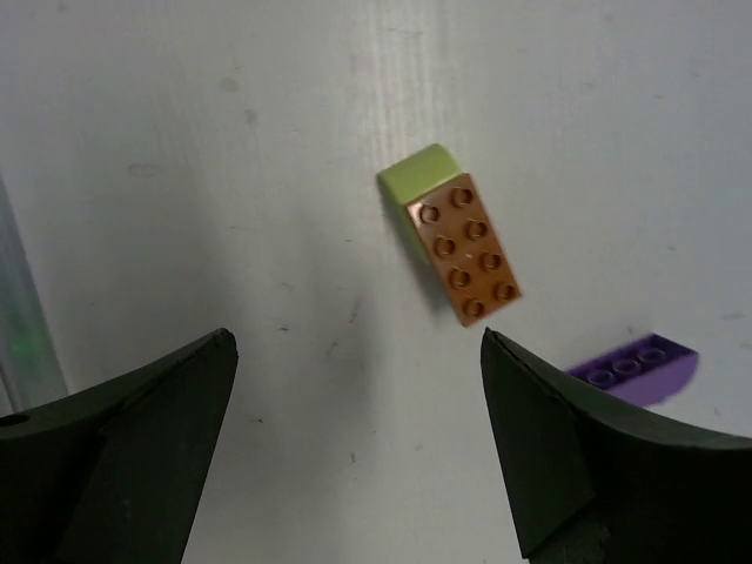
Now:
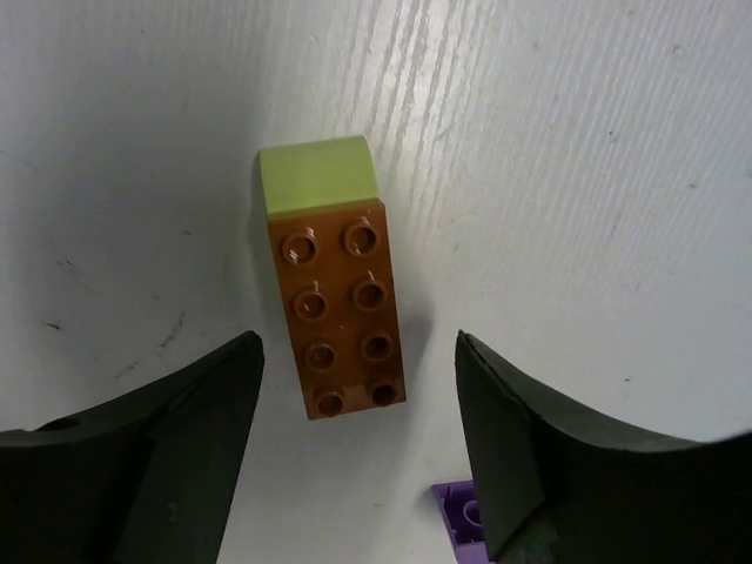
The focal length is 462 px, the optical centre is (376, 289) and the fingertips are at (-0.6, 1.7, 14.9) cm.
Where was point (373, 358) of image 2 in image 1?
[493, 269]
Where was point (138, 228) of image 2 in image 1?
[319, 247]
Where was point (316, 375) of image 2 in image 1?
[462, 292]
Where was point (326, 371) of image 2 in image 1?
[467, 287]
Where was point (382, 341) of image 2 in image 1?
[495, 256]
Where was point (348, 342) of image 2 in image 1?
[474, 264]
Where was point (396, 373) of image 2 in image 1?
[510, 276]
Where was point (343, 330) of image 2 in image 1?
[469, 257]
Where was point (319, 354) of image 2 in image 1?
[459, 277]
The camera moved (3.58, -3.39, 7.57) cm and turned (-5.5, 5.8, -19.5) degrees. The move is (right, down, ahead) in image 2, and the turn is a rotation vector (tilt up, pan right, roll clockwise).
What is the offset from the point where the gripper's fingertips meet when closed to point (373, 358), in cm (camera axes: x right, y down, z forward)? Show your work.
In image 1: (493, 269)
Lens distortion: small
Corrected for the turn = (493, 269) rotated by (5.5, -5.8, 19.5) degrees = (453, 258)
Shift in y = 258 - 358 = -100 px
Pixels from centre = 258 - 289 = -31 px
Depth = (focal length × move down - pixels from centre × move ahead) / shift = (462 × (-3.39) - (-31) × 7.57) / (-100) = (-1566.18 - (-234.67)) / (-100) = -1331.51 / (-100) = 13.3 cm
Right of the camera = (x - centre x) × depth / focal length = (373 - 376) × 13.3 / 462 = -0.1 cm
Down from the camera = (y - centre y) × depth / focal length = (358 - 289) × 13.3 / 462 = 2.0 cm
From the fingertips = (right, down, depth) - fingertips = (-0.1, 2.0, 13.3) - (-0.6, 1.7, 14.9) = (0.5, 0.3, -1.6) cm
Between the fingers? yes
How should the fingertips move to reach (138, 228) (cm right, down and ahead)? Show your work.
In image 1: (319, 247)
Lens distortion: small
Corrected for the turn = (319, 247) rotated by (5.5, -5.8, 19.5) degrees = (296, 176)
Shift in x = 296 - 138 = 158 px
Pixels from centre = 296 - 376 = -80 px
Depth = (focal length × move right - pixels from centre × move ahead) / shift = (462 × 3.58 - (-80) × 7.57) / 158 = (1653.96 - (-605.6)) / 158 = 2259.56 / 158 = 14.3 cm
Right of the camera = (x - centre x) × depth / focal length = (138 - 376) × 14.3 / 462 = -7.4 cm
Down from the camera = (y - centre y) × depth / focal length = (228 - 289) × 14.3 / 462 = -1.9 cm
From the fingertips = (right, down, depth) - fingertips = (-7.4, -1.9, 14.3) - (-0.6, 1.7, 14.9) = (-6.8, -3.6, -0.6) cm
Between the fingers? no
